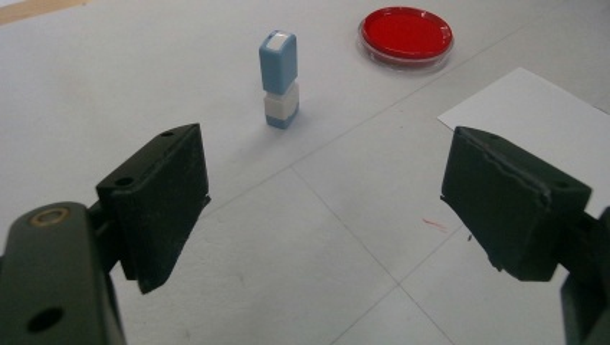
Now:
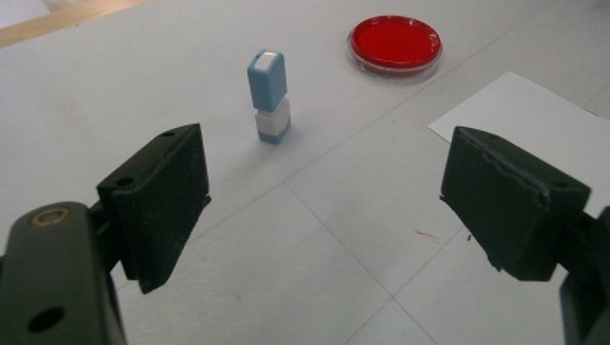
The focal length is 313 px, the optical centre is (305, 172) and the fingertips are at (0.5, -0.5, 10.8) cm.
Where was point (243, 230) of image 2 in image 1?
[249, 212]
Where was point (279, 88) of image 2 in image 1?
[291, 70]
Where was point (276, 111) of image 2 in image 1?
[286, 94]
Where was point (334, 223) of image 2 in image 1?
[341, 209]
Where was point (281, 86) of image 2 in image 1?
[292, 69]
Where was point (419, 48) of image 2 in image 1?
[430, 39]
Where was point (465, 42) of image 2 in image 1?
[476, 36]
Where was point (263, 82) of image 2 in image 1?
[275, 62]
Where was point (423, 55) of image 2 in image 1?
[434, 47]
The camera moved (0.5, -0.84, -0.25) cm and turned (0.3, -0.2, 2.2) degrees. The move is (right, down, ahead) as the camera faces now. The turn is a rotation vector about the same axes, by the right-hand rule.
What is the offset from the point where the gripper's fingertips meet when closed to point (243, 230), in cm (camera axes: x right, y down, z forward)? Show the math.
Match in image 1: (249, 212)
Lens distortion: small
Without the rotation = (249, 212) rotated by (-0.3, 0.2, -2.2) degrees = (252, 216)
Disparity in y = 216 - 230 = -14 px
Pixels from centre = 216 - 172 = 44 px
Depth = (focal length * move down - pixels from centre * move ahead) / disparity = (313 * (-0.84) - 44 * (-0.25)) / (-14) = (-262.92 - (-11)) / (-14) = -251.92 / (-14) = 18.0 cm
Right of the camera = (x - centre x) * depth / focal length = (243 - 305) * 18.0 / 313 = -3.6 cm
Down from the camera = (y - centre y) * depth / focal length = (230 - 172) * 18.0 / 313 = 3.3 cm
From the fingertips = (right, down, depth) - fingertips = (-3.6, 3.3, 18.0) - (0.5, -0.5, 10.8) = (-4.1, 3.8, 7.2) cm
Between the fingers? no
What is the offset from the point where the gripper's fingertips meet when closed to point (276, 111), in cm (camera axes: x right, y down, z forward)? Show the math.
Match in image 1: (286, 94)
Lens distortion: small
Without the rotation = (286, 94) rotated by (-0.3, 0.2, -2.2) degrees = (284, 97)
Disparity in y = 97 - 111 = -14 px
Pixels from centre = 97 - 172 = -75 px
Depth = (focal length * move down - pixels from centre * move ahead) / disparity = (313 * (-0.84) - (-75) * (-0.25)) / (-14) = (-262.92 - 18.75) / (-14) = -281.67 / (-14) = 20.1 cm
Right of the camera = (x - centre x) * depth / focal length = (276 - 305) * 20.1 / 313 = -1.9 cm
Down from the camera = (y - centre y) * depth / focal length = (111 - 172) * 20.1 / 313 = -3.9 cm
From the fingertips = (right, down, depth) - fingertips = (-1.9, -3.9, 20.1) - (0.5, -0.5, 10.8) = (-2.4, -3.4, 9.3) cm
Between the fingers? no
